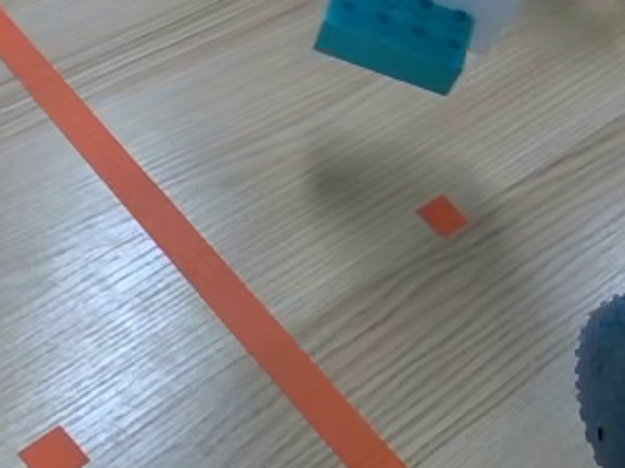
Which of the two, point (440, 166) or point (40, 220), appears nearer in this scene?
point (40, 220)

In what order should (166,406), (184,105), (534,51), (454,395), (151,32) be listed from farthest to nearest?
(534,51)
(151,32)
(184,105)
(454,395)
(166,406)

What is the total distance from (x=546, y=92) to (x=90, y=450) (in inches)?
12.54

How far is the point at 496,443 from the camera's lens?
0.341 metres

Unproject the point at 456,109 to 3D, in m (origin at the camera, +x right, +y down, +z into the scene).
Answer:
(0.075, -0.066, 0.460)

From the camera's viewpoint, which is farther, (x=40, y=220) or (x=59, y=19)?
(x=59, y=19)

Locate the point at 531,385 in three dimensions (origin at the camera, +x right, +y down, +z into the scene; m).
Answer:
(0.093, 0.065, 0.361)

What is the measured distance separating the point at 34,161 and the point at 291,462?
0.191 m

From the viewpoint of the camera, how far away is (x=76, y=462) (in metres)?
0.303

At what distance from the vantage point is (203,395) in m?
0.330

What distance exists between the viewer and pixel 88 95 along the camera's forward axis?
42.2cm

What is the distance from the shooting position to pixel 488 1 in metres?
0.350

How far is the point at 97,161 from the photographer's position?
0.396 metres

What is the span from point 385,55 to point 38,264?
0.174 meters

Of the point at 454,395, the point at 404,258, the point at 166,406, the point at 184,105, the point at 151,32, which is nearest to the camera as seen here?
the point at 166,406

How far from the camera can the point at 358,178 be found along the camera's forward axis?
0.418 metres

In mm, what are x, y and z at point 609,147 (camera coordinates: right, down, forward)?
(155, -45, 461)

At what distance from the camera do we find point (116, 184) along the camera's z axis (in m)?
0.389

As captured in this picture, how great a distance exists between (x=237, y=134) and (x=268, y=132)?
0.054 feet

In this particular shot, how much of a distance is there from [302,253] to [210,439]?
103 millimetres

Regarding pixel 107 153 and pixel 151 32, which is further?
pixel 151 32

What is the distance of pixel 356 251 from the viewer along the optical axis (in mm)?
390

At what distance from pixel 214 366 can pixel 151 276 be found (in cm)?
5.2
